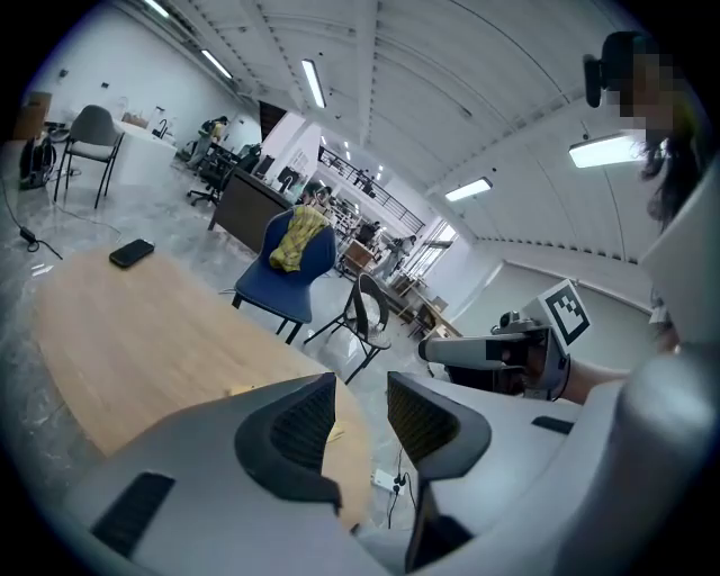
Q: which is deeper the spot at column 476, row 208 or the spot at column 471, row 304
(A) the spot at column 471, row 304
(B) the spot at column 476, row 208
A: (A) the spot at column 471, row 304
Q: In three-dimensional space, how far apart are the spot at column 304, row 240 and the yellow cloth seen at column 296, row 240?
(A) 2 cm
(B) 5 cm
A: (B) 5 cm
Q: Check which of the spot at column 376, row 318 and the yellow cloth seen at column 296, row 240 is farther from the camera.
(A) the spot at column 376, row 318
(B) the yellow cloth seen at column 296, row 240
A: (A) the spot at column 376, row 318
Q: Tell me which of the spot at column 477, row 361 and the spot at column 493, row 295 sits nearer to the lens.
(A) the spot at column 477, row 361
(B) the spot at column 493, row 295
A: (A) the spot at column 477, row 361
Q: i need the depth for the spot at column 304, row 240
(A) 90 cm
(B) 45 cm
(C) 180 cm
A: (A) 90 cm
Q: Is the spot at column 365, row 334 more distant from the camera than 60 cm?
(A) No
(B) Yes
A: (B) Yes
